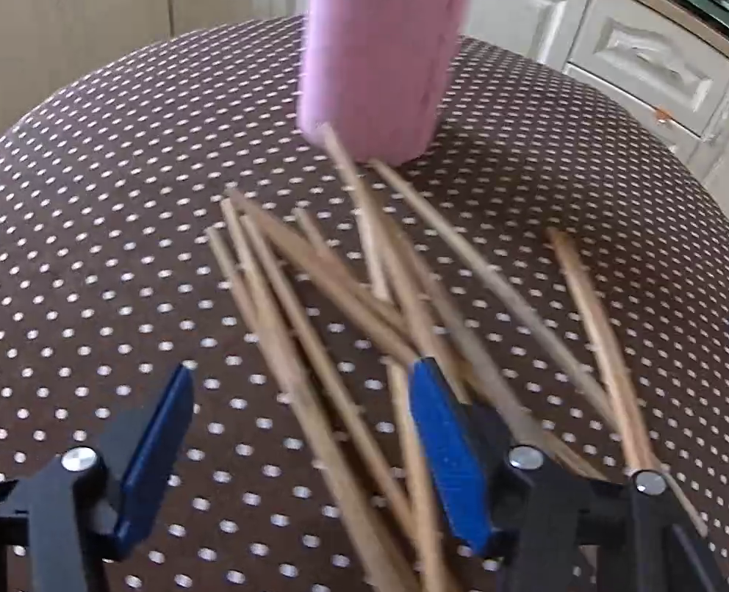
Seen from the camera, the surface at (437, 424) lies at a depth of 9.9 centimeters.
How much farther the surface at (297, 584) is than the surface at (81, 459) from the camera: 5.3 centimeters.
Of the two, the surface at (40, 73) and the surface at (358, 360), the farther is the surface at (40, 73).
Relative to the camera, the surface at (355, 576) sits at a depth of 12.4 centimeters.
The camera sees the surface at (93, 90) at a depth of 24.2 centimeters.
